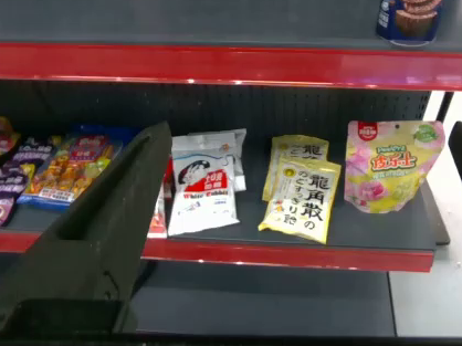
Planning a pinch grasp on the white packet at (201, 153): how wide is it? Measure in cm. Round it.
11 cm
Planning a pinch grasp on the yellow packet at (297, 215): how wide is it? Measure in cm. Round it.
12 cm
What is the true 3D distance from the white packet at (201, 153) to the yellow packet at (297, 215)? Measure in cm. Round it.
24 cm
